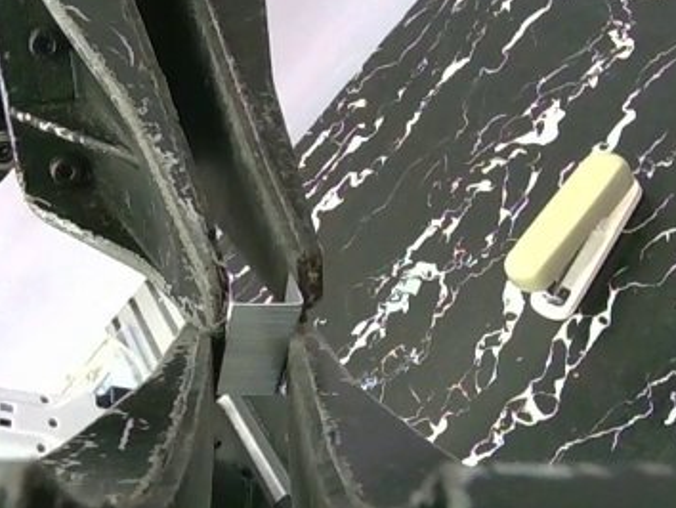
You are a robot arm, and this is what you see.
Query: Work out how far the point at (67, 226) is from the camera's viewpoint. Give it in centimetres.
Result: About 16.1 cm
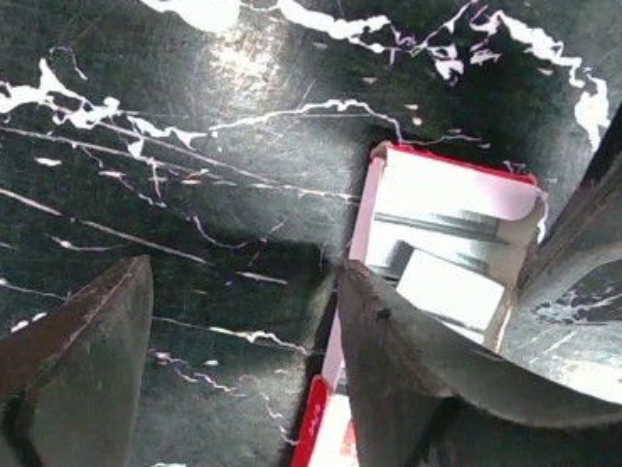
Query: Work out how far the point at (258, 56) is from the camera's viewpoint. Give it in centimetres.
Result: About 14.6 cm
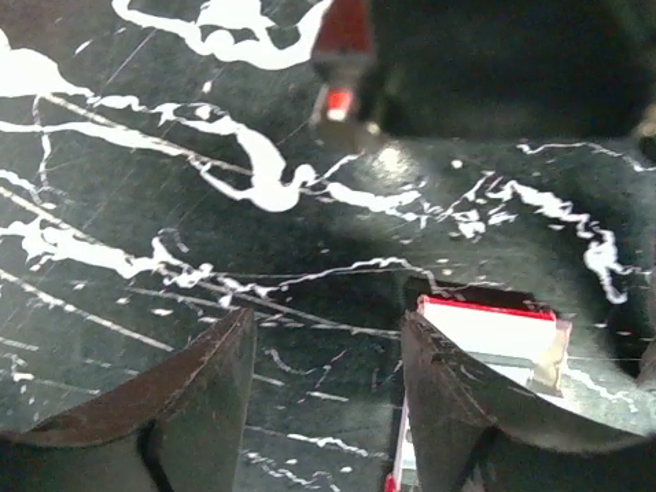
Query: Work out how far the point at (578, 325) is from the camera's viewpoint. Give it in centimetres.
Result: About 16.2 cm
